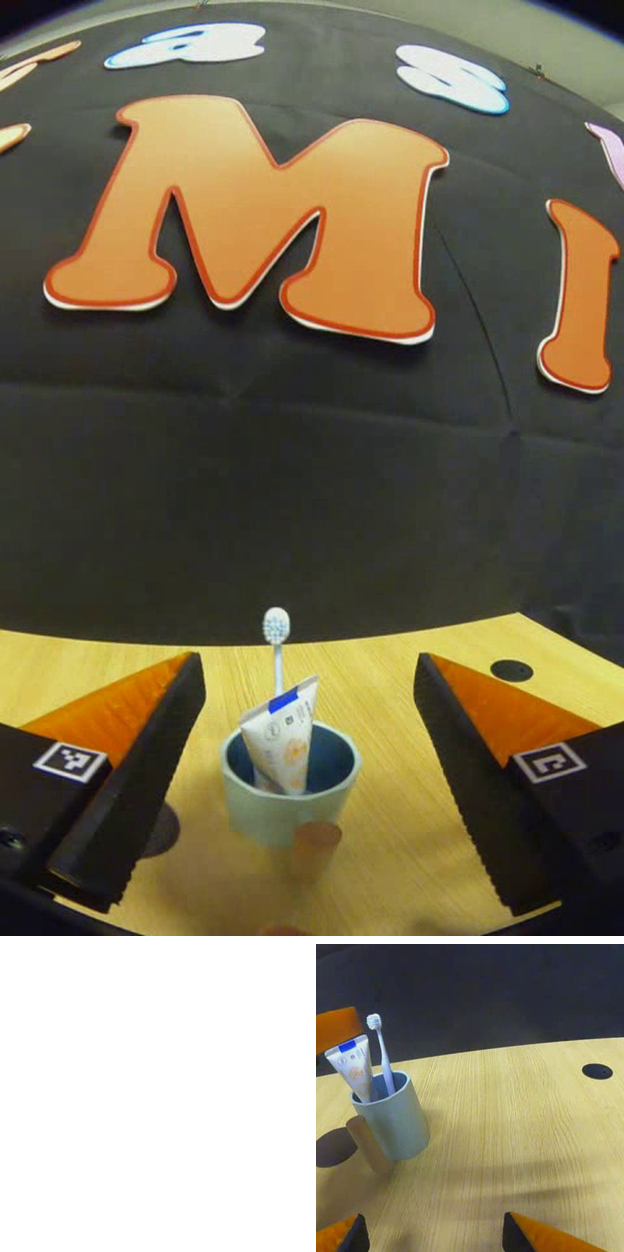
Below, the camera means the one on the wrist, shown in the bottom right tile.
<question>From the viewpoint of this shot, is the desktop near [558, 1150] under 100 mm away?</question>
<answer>No</answer>
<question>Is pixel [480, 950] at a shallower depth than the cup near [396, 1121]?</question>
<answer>No</answer>
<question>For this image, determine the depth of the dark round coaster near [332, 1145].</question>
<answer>35.8 cm</answer>
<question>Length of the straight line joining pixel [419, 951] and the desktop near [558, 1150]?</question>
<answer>40.6 cm</answer>
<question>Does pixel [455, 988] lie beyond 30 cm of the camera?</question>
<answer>Yes</answer>
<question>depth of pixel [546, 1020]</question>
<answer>47.7 cm</answer>
